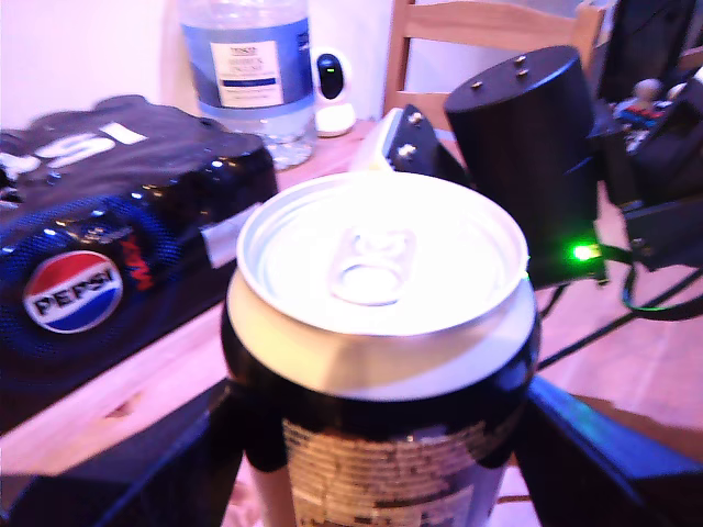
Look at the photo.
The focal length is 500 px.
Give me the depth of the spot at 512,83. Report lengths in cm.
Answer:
about 21 centimetres
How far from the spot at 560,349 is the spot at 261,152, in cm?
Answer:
about 29 centimetres
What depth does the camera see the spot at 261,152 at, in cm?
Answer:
about 42 centimetres
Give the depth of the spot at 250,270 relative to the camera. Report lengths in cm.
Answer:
about 9 centimetres
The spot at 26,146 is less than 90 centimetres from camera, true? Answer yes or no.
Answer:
yes
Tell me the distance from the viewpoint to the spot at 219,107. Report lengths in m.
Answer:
about 0.60 metres
